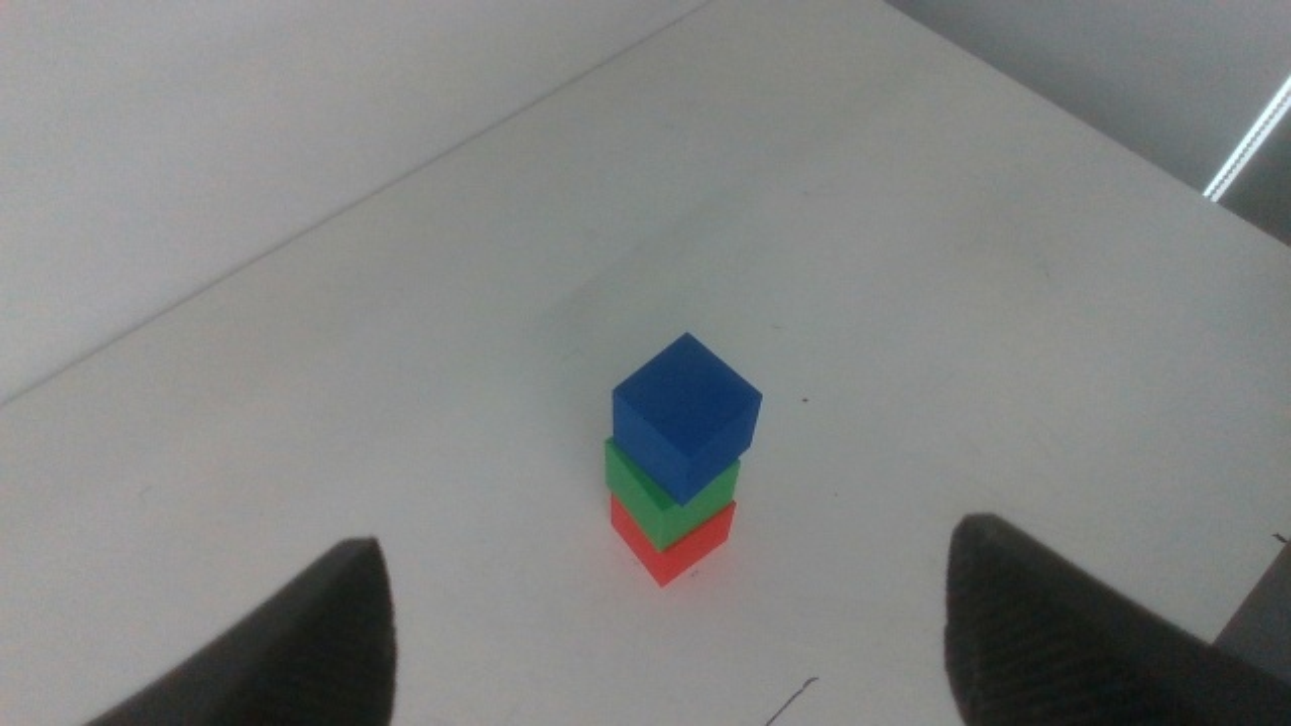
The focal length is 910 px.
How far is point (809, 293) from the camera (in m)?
0.664
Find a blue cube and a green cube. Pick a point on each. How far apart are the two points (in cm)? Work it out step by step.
Blue cube: pixel (688, 404), depth ≈ 41.6 cm
Green cube: pixel (666, 517), depth ≈ 44.8 cm
Offset in the image plane ≈ 5.8 cm
Depth offset = 44.8 - 41.6 = 3.2 cm
Distance = √(offset in the image plane² + depth offset²) = √(5.8² + 3.2²) = 6.6 cm
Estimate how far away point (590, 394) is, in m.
0.617
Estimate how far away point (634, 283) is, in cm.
67.3
